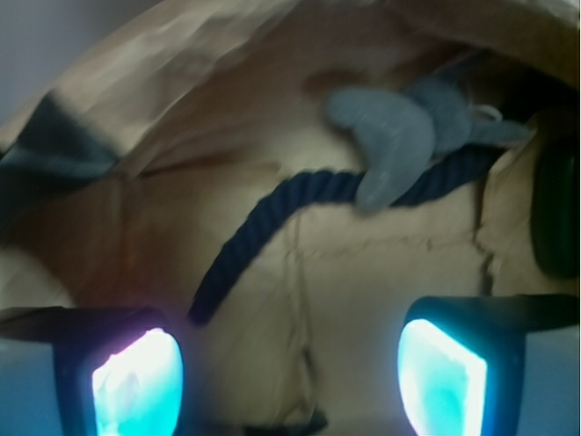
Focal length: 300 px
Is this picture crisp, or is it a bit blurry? It is rather blurry and dim, apart from the bright glow on the gripper's fingertips.
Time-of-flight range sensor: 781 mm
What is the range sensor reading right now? 781 mm
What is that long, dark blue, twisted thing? A piece of rope
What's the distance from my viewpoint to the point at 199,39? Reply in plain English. Measured from the camera, the point at 199,39 is 7.2 cm away.
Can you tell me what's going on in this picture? A gripper with two glowing fingertips is over a crumpled brown paper surface, where a soft grey item lies across a dark blue twisted rope.
